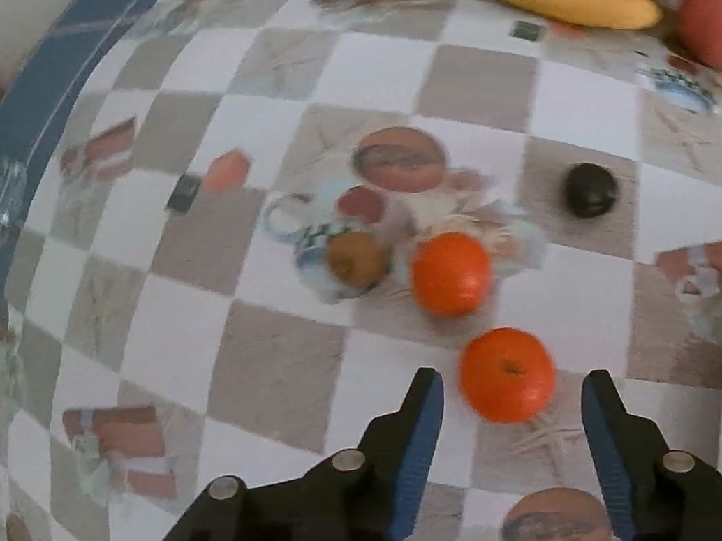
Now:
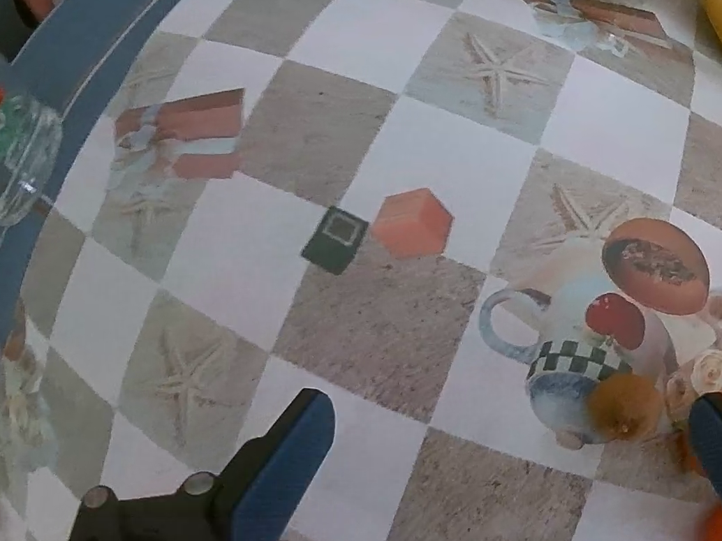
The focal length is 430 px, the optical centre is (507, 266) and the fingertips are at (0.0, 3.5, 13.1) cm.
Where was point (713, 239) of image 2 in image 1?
[451, 131]
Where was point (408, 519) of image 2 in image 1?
[222, 371]
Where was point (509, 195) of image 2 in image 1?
[286, 138]
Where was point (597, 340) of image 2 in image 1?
[345, 220]
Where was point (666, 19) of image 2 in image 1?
out of view
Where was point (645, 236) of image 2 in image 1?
[385, 141]
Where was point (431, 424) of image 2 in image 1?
[234, 298]
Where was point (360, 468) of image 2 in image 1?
[193, 338]
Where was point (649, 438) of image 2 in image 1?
[396, 291]
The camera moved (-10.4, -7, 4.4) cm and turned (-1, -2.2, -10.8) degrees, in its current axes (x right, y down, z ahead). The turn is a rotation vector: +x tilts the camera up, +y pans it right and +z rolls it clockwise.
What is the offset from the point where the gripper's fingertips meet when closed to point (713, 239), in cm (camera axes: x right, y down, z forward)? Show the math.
Same point in image 1: (451, 131)
Lens distortion: too large to triangulate
Estimated depth ≈ 18.5 cm
Right of the camera ≈ 9.6 cm
Down from the camera ≈ -1.3 cm
Offset = (right, down, depth) - fingertips = (9.6, -1.3, 18.5) - (0.0, 3.5, 13.1) = (9.6, -4.8, 5.4) cm
Between the fingers? no
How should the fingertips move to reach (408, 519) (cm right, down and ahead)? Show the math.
Same point in image 1: (222, 371)
Lens distortion: too large to triangulate
Estimated depth ≈ 13.5 cm
Right of the camera ≈ -3.7 cm
Down from the camera ≈ 9.2 cm
Offset = (right, down, depth) - fingertips = (-3.7, 9.2, 13.5) - (0.0, 3.5, 13.1) = (-3.7, 5.7, 0.4) cm
Between the fingers? no
